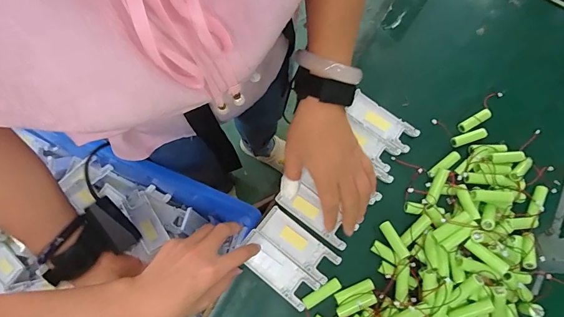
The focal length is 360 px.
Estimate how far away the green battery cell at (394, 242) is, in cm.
45.2
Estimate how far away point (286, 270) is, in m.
0.430
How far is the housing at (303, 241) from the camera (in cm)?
44.6
